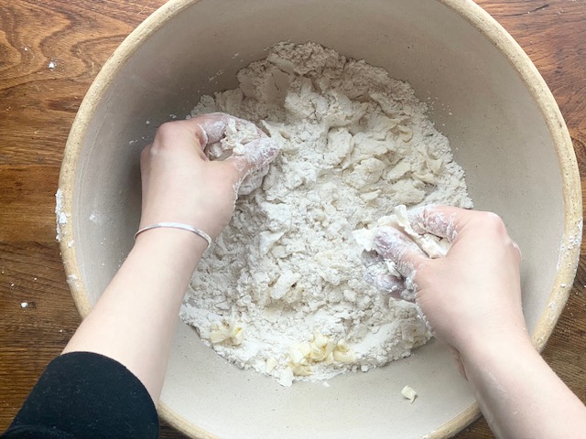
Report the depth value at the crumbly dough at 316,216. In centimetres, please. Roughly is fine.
Roughly 72 cm from the viewpoint.
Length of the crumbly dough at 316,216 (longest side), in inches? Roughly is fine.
That's around 11 in.
